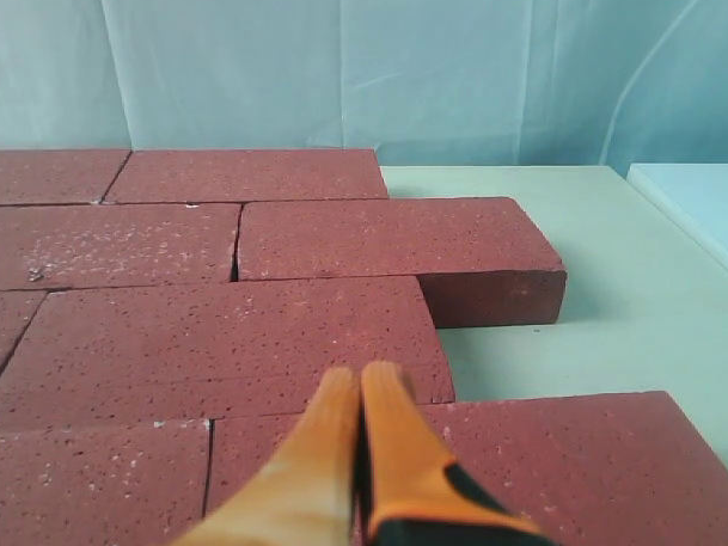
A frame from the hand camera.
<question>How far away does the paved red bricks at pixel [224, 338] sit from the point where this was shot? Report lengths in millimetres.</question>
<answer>343 mm</answer>
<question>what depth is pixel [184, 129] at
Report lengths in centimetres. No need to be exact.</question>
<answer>68 cm</answer>
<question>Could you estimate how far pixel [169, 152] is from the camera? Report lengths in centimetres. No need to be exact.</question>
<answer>57 cm</answer>
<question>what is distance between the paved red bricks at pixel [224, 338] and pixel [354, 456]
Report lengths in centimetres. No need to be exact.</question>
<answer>26 cm</answer>
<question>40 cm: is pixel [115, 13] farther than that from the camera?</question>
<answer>Yes</answer>
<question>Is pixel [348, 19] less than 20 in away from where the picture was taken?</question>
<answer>No</answer>
